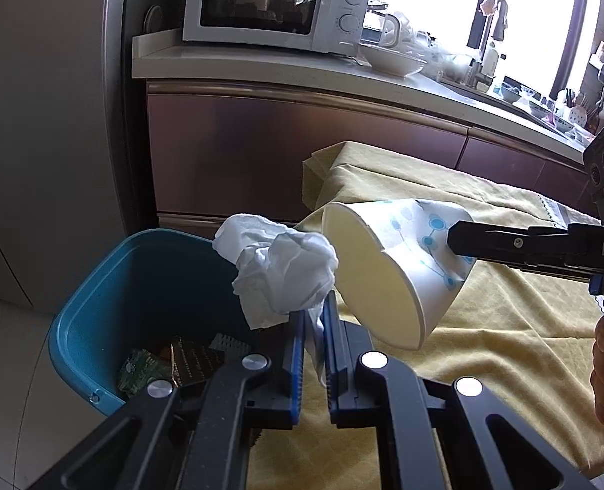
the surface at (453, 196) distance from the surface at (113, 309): 43.9 cm.
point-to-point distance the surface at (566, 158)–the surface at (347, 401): 108.5 cm.
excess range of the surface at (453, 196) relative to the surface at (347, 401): 30.5 cm.
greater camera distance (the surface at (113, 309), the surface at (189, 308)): The surface at (189, 308).
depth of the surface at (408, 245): 15.0 cm.
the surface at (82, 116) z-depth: 42.4 cm.
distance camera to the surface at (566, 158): 68.9 cm.
